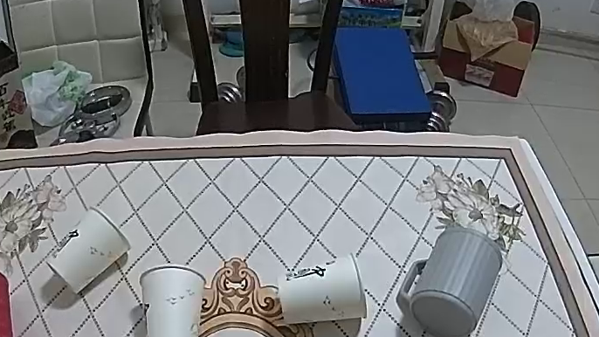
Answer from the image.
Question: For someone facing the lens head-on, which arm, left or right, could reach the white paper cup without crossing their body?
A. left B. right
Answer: B

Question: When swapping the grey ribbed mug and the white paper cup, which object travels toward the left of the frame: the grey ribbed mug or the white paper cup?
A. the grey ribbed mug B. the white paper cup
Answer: A

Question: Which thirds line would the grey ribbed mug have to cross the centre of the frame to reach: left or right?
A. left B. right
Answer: A

